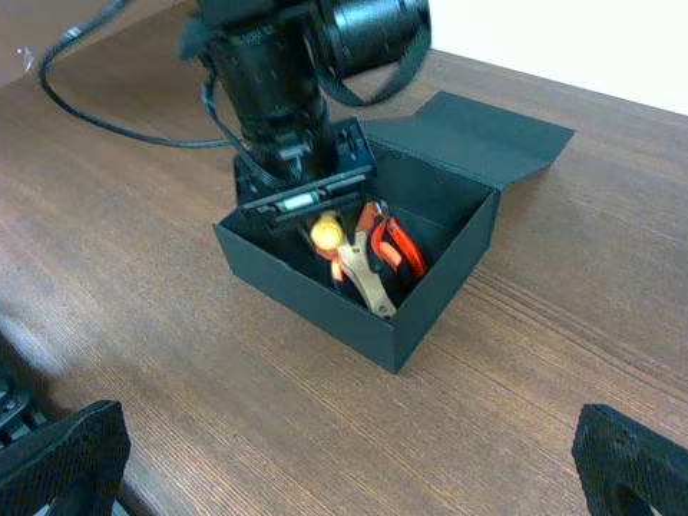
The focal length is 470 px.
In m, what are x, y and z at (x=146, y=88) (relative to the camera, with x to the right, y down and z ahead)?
(-0.332, -0.286, 0.783)

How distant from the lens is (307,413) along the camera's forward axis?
0.391 metres

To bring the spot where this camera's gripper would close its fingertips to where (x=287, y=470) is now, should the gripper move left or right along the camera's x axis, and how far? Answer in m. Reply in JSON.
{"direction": "left", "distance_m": 0.045}

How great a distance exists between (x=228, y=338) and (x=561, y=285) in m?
0.326

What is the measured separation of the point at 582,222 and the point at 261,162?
363mm

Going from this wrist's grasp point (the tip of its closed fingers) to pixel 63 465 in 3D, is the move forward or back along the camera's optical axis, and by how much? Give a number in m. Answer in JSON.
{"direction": "back", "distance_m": 0.019}

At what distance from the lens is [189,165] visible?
63.1 centimetres

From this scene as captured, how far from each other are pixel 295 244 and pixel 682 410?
37.5 centimetres

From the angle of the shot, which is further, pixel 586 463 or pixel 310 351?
pixel 310 351

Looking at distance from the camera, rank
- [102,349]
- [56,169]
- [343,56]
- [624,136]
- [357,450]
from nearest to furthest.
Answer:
[343,56] → [357,450] → [102,349] → [624,136] → [56,169]

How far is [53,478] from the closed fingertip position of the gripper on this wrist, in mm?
52

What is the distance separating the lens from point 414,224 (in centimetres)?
51.7

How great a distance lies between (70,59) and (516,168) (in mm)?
843

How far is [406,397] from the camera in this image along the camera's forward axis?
0.391m

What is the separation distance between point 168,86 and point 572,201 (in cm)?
65.1

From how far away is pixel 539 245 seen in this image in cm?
48.5

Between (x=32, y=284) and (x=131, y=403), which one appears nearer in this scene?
(x=131, y=403)

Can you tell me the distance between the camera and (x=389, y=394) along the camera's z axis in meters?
0.394

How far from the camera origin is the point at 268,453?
37.2 centimetres

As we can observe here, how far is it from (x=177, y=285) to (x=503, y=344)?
13.14 inches

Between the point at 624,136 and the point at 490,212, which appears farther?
the point at 624,136

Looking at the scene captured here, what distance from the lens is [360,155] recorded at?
34.0cm

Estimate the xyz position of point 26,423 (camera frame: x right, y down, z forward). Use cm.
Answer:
(-26.4, 13.8, 38.8)

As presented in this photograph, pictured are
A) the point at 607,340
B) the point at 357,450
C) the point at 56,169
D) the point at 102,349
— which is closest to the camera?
the point at 357,450

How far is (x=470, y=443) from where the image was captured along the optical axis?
1.189 ft

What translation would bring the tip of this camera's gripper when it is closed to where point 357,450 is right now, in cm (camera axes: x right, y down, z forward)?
(1.0, 11.8, 27.2)

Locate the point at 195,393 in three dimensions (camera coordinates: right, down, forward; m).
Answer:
(-0.131, 0.120, 0.412)
